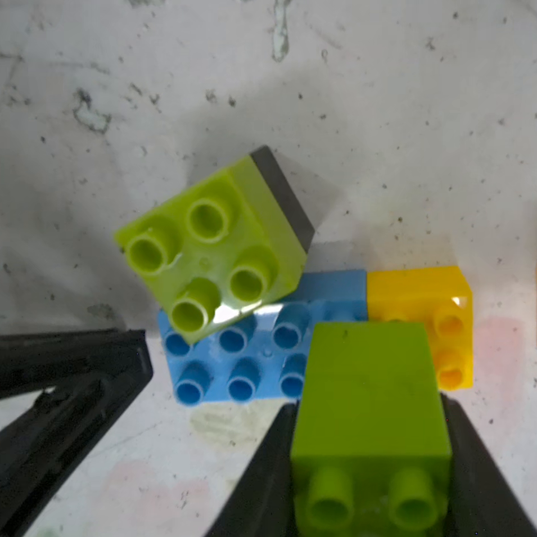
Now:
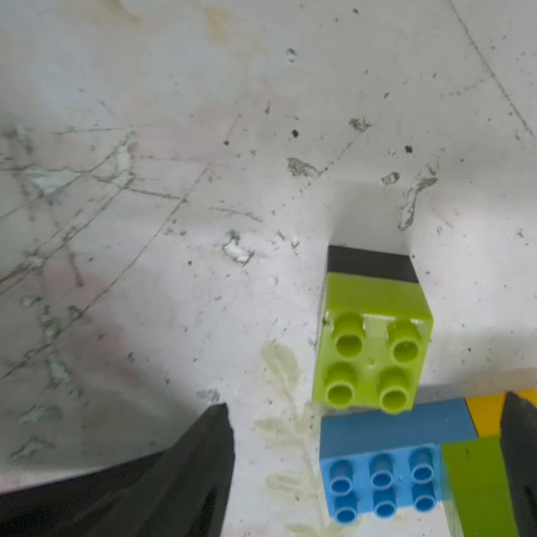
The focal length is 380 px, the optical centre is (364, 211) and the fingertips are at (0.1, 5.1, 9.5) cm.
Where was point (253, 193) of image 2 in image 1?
[92, 36]
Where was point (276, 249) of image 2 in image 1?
[135, 108]
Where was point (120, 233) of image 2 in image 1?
out of view
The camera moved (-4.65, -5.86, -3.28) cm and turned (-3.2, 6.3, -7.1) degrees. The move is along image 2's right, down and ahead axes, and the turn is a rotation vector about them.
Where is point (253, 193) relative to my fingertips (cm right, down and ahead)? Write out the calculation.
In image 1: (92, 36)
Lens distortion: small
Without the rotation = (92, 36) rotated by (3.2, -6.3, 7.1) degrees = (42, -47)
Disparity in y = -47 - 193 = -240 px
Pixels from centre = -47 - 211 = -258 px
Depth = (focal length * move down - pixels from centre * move ahead) / disparity = (380 * (-5.86) - (-258) * (-3.28)) / (-240) = (-2226.8 - 846.24) / (-240) = -3073.04 / (-240) = 12.8 cm
Right of the camera = (x - centre x) * depth / focal length = (253 - 364) * 12.8 / 380 = -3.7 cm
Down from the camera = (y - centre y) * depth / focal length = (193 - 211) * 12.8 / 380 = -0.6 cm
From the fingertips = (right, down, depth) - fingertips = (-3.7, -0.6, 12.8) - (0.1, 5.1, 9.5) = (-3.8, -5.7, 3.3) cm
Between the fingers? no
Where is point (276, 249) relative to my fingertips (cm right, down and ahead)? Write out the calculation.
In image 1: (135, 108)
Lens distortion: small
Without the rotation = (135, 108) rotated by (3.2, -6.3, 7.1) degrees = (86, 43)
Disparity in y = 43 - 249 = -206 px
Pixels from centre = 43 - 211 = -168 px
Depth = (focal length * move down - pixels from centre * move ahead) / disparity = (380 * (-5.86) - (-168) * (-3.28)) / (-206) = (-2226.8 - 551.04) / (-206) = -2777.84 / (-206) = 13.5 cm
Right of the camera = (x - centre x) * depth / focal length = (276 - 364) * 13.5 / 380 = -3.1 cm
Down from the camera = (y - centre y) * depth / focal length = (249 - 211) * 13.5 / 380 = 1.4 cm
From the fingertips = (right, down, depth) - fingertips = (-3.1, 1.4, 13.5) - (0.1, 5.1, 9.5) = (-3.2, -3.7, 4.0) cm
Between the fingers? no
